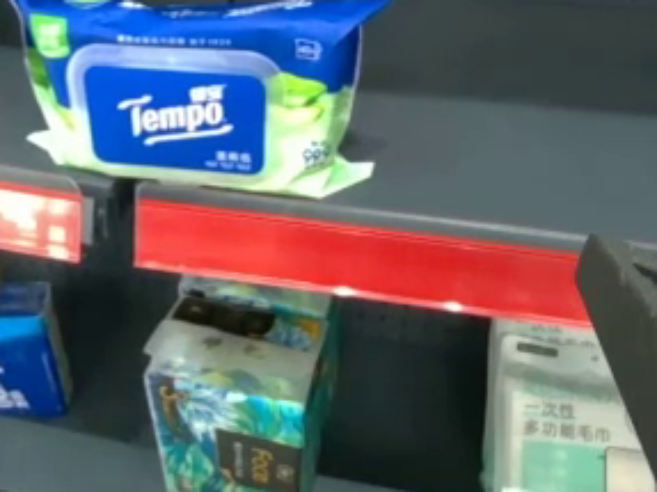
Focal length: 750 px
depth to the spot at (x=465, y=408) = 0.830 m
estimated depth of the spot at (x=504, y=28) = 0.601 m
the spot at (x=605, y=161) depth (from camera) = 0.467 m
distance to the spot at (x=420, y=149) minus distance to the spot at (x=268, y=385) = -0.112 m
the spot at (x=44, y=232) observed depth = 0.416 m
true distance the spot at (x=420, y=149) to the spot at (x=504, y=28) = 0.188 m
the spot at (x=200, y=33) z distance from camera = 0.370 m
